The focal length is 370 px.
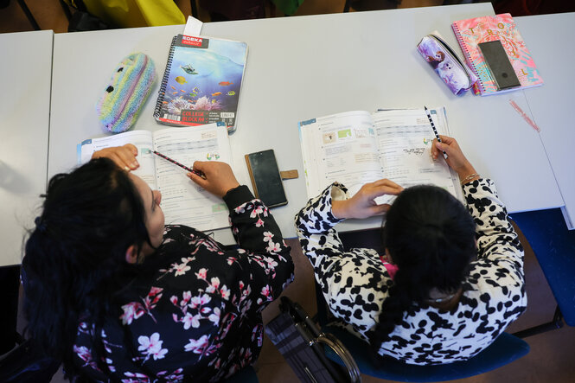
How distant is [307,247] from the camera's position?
101cm

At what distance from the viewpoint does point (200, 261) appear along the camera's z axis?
0.83m

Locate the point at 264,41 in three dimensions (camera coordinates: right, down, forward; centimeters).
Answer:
(-8, -50, 125)

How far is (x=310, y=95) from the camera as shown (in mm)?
1190

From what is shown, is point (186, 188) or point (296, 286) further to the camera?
point (296, 286)

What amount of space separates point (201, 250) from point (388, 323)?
0.44 m

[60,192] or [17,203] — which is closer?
[60,192]

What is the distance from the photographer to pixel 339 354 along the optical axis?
78 cm

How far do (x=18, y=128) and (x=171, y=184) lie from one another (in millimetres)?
502

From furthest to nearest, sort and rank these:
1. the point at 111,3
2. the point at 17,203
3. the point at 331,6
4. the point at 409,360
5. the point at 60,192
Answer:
the point at 331,6 > the point at 111,3 > the point at 17,203 > the point at 409,360 > the point at 60,192

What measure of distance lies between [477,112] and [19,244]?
4.56 ft

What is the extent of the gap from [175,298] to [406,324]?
0.48 metres

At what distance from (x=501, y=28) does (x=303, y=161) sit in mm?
838

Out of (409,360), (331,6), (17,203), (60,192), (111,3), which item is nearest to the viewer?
(60,192)

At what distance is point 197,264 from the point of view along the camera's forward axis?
0.82 metres

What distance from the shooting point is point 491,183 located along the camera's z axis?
3.46 feet

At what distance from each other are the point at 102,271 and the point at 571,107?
141 cm

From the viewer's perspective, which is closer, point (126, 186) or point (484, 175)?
point (126, 186)

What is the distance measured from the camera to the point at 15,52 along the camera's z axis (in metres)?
1.19

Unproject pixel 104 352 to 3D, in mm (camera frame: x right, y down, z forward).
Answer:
(-371, 326, 758)

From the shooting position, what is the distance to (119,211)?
67 cm

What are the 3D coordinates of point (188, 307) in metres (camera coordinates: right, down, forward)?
(-0.20, 0.23, 0.76)

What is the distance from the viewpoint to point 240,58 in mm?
1218
